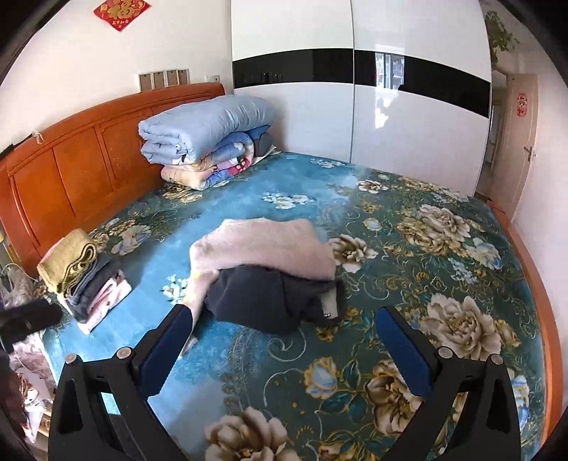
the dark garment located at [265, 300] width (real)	14 centimeters
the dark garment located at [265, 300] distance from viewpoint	43 centimeters
